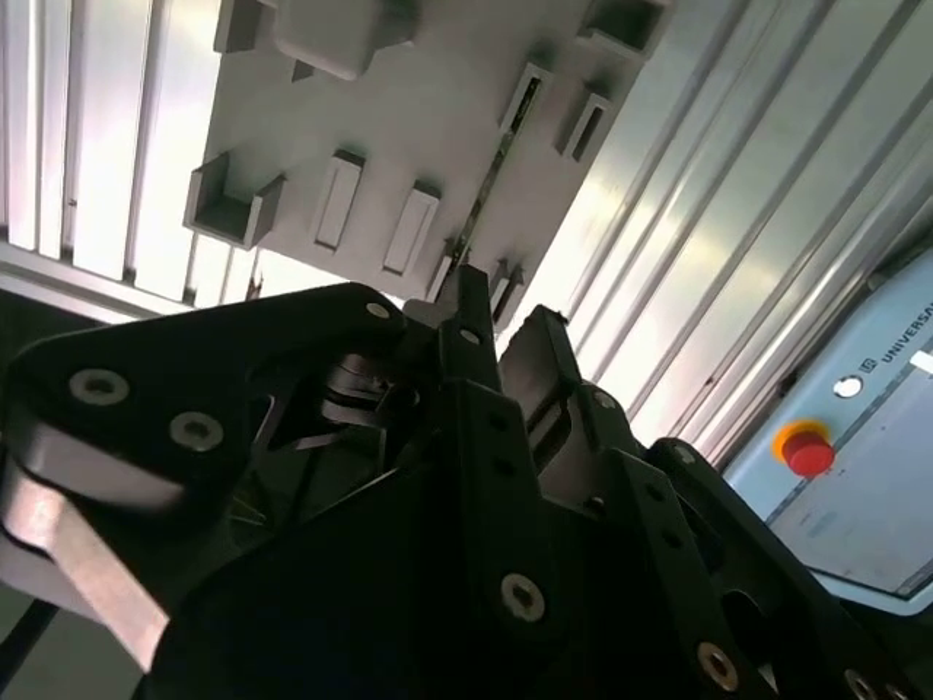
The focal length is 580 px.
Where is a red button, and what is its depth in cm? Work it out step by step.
Position in the image: (808, 452)
Edges: (790, 437), (825, 472)
Apparent size = √((825 - 790)² + (472 - 437)²) = 49 px
True size ≈ 3.2 cm
Depth = focal length × true size / apparent size = 580 × 3.2 / 49 = 37.9 cm
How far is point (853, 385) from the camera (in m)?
0.365
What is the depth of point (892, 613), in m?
0.506
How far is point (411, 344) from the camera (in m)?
0.115
